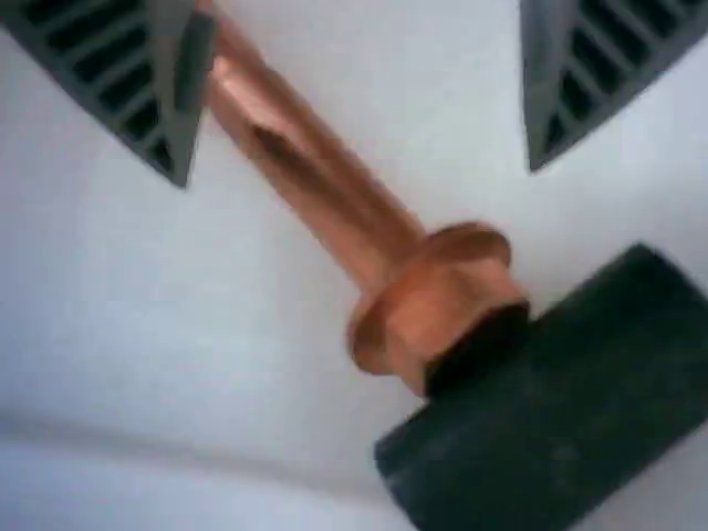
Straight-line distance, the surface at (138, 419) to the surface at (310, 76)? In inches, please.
4 in
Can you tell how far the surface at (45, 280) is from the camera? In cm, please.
14 cm
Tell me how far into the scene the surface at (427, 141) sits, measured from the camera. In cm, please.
14 cm
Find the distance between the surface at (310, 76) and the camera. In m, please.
0.14 m
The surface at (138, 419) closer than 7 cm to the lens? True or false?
false
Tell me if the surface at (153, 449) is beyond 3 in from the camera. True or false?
true
